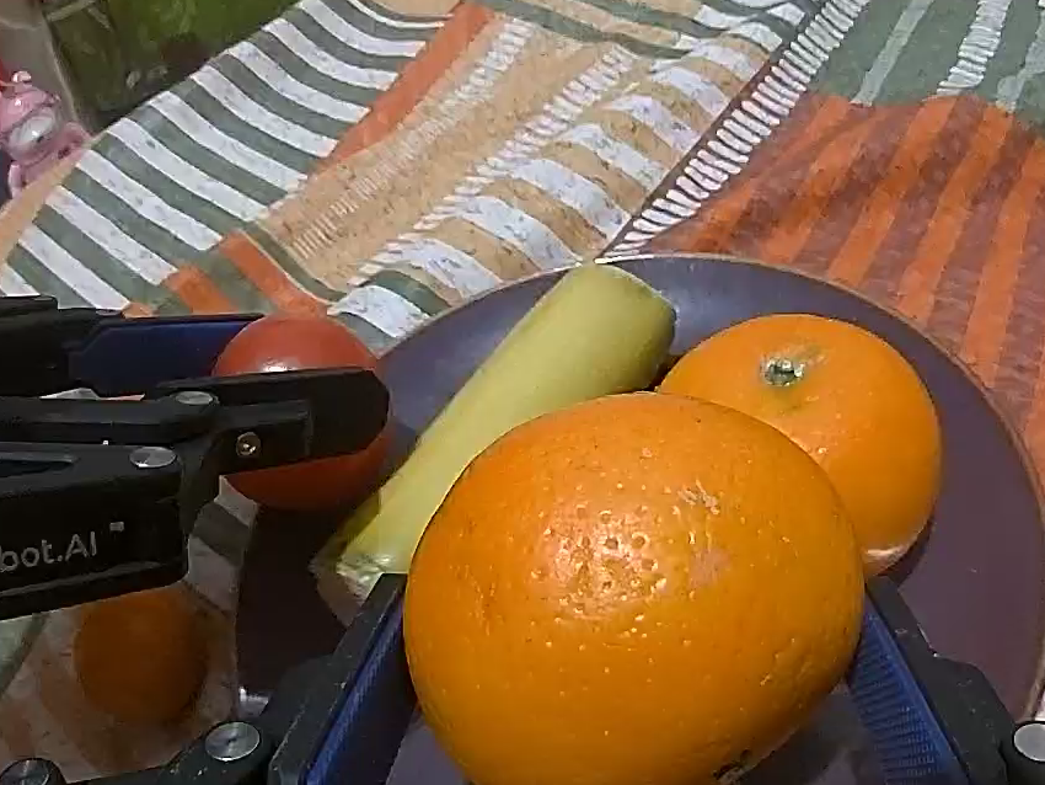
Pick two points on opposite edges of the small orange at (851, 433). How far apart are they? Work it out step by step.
Real span ≈ 5.7 cm
Edge pixels: (730, 327), (933, 505)
Span in the image = √((933 − 730)² + (505 − 327)²) = 270 px
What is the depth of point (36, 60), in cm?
110.9
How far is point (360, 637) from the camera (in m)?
0.095
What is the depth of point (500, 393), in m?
0.178
